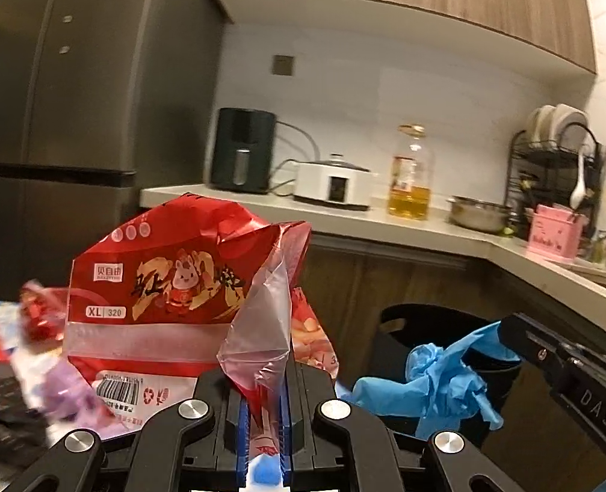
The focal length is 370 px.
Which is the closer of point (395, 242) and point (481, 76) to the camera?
point (395, 242)

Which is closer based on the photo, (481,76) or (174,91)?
(174,91)

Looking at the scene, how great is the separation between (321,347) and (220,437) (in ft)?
0.206

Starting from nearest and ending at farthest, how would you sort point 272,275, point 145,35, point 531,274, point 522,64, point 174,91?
1. point 272,275
2. point 531,274
3. point 145,35
4. point 174,91
5. point 522,64

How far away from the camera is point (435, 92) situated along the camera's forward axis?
139.4 centimetres

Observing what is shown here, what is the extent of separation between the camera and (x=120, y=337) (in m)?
0.139

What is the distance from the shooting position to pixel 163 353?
0.133 m

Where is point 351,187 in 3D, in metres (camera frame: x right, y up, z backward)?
(0.157, 0.187, -1.173)

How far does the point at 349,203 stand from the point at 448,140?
0.613 m

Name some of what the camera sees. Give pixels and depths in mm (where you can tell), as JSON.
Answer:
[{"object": "blue glove", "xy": [438, 384]}, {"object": "red plastic package", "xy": [173, 306], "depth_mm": 137}]

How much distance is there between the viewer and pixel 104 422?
250 millimetres

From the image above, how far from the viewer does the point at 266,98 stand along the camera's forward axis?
4.687 ft

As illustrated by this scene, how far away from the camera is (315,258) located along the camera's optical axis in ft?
3.203

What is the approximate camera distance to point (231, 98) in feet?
4.694

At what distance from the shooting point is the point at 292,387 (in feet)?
0.296

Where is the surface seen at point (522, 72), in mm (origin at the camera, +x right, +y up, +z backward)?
(1015, 775, -1308)

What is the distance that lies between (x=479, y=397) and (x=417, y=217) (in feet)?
3.730

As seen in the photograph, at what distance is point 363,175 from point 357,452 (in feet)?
3.857
